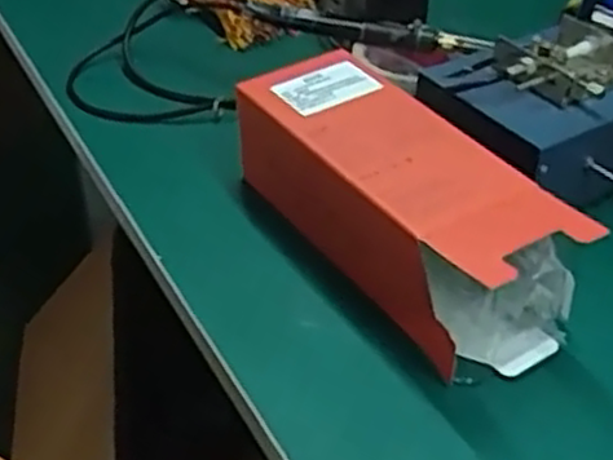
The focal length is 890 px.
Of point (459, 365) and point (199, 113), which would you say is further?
point (199, 113)

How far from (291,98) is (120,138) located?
0.157 meters

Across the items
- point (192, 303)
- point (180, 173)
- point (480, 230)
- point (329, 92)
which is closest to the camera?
point (480, 230)

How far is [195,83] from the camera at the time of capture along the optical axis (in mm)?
705

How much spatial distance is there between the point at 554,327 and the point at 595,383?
1.47 inches

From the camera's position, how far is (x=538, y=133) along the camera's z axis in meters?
0.538

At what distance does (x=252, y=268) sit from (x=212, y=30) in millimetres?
323

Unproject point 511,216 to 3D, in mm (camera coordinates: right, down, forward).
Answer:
(104, -7, 446)

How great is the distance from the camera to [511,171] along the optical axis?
1.599ft

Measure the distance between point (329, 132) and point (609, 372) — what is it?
0.205 m

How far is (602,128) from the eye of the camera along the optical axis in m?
0.542

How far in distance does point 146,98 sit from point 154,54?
6.8 cm

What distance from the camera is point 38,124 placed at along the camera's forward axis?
1.520 metres

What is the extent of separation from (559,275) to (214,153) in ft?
0.890

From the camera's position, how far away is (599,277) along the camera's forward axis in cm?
53.1

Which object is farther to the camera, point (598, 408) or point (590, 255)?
point (590, 255)

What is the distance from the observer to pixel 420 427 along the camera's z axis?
0.448 m

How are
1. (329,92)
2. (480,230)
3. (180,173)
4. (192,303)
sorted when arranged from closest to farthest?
(480,230) → (192,303) → (329,92) → (180,173)

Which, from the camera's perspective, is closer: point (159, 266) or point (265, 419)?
point (265, 419)

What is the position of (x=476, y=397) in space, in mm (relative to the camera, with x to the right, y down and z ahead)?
(89, 87, 464)

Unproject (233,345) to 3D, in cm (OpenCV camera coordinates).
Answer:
(-3.9, 6.2, 48.1)

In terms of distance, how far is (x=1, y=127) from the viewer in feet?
4.991

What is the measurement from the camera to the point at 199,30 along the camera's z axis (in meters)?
0.774
